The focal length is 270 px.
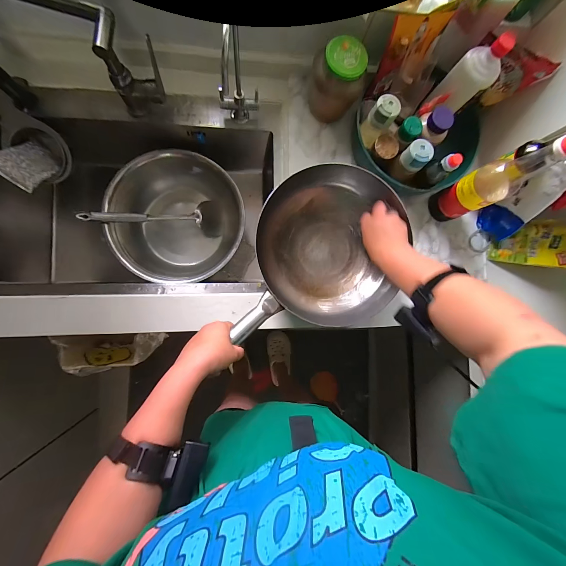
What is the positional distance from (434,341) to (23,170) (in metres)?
0.862

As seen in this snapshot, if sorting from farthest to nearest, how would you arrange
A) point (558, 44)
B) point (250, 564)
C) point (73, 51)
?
point (73, 51) → point (558, 44) → point (250, 564)

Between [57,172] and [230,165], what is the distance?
1.368 feet

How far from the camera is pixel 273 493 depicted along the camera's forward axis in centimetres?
21.9

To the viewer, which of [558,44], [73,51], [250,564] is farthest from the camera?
[73,51]

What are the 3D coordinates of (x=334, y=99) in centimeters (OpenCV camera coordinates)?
(11.2, -40.0, 58.1)

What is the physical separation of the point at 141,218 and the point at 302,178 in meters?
0.421

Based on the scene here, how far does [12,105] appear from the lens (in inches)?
21.19

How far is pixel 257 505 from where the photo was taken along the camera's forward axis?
210 mm

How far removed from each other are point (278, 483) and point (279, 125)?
681 millimetres

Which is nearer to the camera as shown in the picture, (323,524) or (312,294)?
(323,524)

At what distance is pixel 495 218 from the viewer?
65.6 cm

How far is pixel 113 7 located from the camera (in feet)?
1.664

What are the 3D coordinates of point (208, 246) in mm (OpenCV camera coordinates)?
(-207, -102, 741)

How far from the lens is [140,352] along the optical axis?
0.647 metres

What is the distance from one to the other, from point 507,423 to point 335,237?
45.6 centimetres

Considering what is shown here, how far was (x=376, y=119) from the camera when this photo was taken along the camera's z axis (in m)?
0.532

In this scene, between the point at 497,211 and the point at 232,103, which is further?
the point at 497,211

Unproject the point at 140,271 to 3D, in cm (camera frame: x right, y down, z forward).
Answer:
(-34.2, -2.8, 63.4)

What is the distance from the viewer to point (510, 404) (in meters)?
0.227

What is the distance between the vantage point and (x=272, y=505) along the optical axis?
0.208 meters

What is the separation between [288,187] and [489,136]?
0.525 meters
